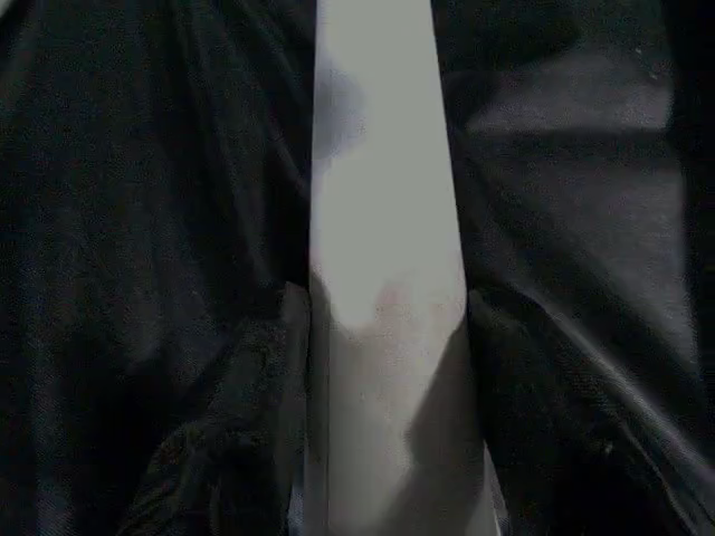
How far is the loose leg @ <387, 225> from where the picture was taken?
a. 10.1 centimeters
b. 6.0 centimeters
a. 10.1 centimeters
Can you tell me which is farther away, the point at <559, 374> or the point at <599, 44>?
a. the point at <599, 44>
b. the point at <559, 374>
a. the point at <599, 44>
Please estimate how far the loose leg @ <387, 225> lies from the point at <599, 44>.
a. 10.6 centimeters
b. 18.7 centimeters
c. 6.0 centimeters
a. 10.6 centimeters
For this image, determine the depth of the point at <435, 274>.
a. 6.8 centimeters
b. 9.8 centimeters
b. 9.8 centimeters
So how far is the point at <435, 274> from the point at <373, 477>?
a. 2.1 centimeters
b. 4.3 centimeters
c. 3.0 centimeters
b. 4.3 centimeters
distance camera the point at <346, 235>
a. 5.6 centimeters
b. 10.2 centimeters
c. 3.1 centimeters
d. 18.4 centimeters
b. 10.2 centimeters
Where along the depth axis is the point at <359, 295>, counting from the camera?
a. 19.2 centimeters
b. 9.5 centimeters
b. 9.5 centimeters
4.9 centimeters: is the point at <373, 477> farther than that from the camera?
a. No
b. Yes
b. Yes
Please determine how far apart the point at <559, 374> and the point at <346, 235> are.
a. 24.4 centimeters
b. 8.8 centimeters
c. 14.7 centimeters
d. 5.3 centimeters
d. 5.3 centimeters
